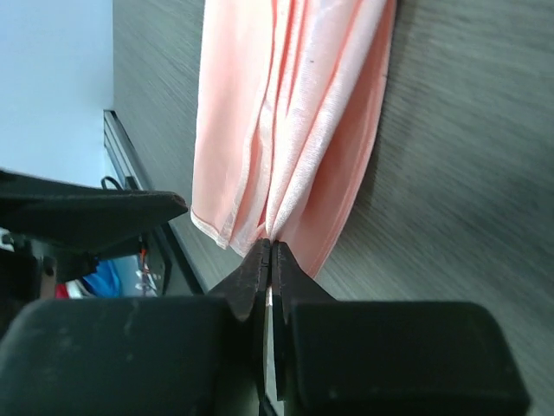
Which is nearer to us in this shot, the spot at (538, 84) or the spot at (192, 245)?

spot at (538, 84)

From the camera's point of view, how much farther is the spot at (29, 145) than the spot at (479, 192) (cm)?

50.9

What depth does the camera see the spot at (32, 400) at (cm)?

2.9

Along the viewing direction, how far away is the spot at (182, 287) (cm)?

38.5

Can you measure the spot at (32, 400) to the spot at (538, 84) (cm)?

12.7

